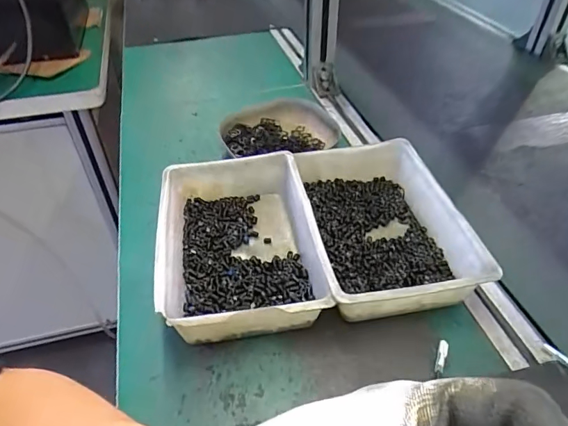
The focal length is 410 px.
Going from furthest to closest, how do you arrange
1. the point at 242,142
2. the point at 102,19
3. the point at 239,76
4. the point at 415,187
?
1. the point at 102,19
2. the point at 239,76
3. the point at 242,142
4. the point at 415,187

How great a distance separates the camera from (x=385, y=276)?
37.2 centimetres

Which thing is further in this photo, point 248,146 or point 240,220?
point 248,146

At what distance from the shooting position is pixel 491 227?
45.8 centimetres

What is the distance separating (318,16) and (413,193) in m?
0.222

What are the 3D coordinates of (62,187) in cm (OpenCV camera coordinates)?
(-41.9, -4.9, 78.8)

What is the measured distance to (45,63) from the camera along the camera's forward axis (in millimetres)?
737

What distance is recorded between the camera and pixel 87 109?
0.693 m

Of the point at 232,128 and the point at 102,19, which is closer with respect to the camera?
the point at 232,128

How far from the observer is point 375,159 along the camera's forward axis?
1.511ft

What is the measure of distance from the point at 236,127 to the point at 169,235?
0.238 metres

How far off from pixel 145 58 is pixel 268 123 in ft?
1.304

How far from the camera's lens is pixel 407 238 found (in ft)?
1.351

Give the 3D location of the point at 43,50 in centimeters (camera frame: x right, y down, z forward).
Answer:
(-43.4, -29.3, 75.1)

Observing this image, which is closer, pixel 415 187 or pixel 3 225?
pixel 415 187

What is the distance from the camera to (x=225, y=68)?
0.754m

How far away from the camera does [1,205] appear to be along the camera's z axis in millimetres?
749

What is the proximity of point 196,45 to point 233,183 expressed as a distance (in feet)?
1.474

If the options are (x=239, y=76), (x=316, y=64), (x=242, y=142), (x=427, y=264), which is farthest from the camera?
(x=239, y=76)

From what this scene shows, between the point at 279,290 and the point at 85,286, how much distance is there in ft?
1.982

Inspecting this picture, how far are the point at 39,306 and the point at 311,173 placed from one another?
0.663 meters

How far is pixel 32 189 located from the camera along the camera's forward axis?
2.520ft

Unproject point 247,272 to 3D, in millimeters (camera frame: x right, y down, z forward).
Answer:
(-34, 56, 391)
